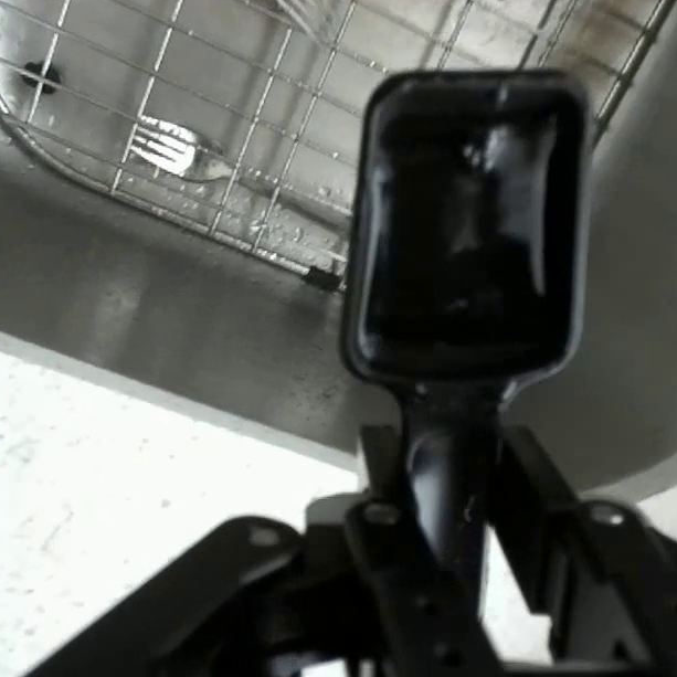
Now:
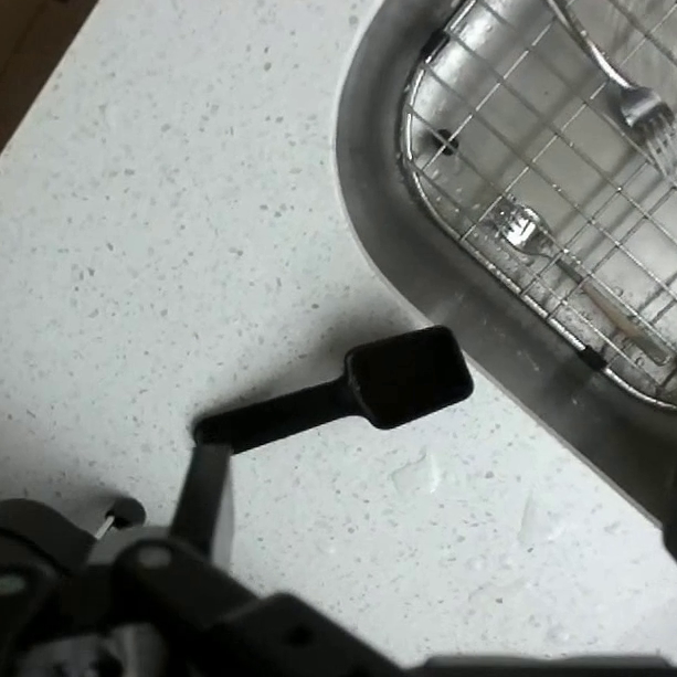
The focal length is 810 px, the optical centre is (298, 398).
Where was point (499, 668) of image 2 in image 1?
on the gripper
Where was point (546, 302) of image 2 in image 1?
[244, 232]
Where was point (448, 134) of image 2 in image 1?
[39, 67]
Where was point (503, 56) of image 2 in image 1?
out of view
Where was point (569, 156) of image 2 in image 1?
[199, 49]
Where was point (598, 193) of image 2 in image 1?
[252, 86]
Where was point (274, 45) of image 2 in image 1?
out of view
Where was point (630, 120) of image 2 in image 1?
out of view
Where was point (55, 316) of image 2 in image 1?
out of view
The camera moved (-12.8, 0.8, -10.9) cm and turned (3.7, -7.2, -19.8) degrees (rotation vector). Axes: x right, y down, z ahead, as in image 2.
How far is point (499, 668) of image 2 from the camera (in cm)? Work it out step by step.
Same point in image 1: it moves with the camera, so can't triangulate
Estimated depth: about 9.8 cm
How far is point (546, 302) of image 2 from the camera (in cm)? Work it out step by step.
Same point in image 1: (244, 232)
Lens distortion: small
Corrected for the turn = (244, 232) rotated by (-3.7, 7.2, 19.8) degrees = (394, 293)
Shift in x = 394 - 546 = -152 px
Pixels from centre = 394 - 298 = 96 px
Depth = (focal length * move right - pixels from centre * move ahead) / shift = (810 * (-12.8) - 96 * (-10.9)) / (-152) = (-10368 - (-1046.4)) / (-152) = -9321.6 / (-152) = 61.3 cm
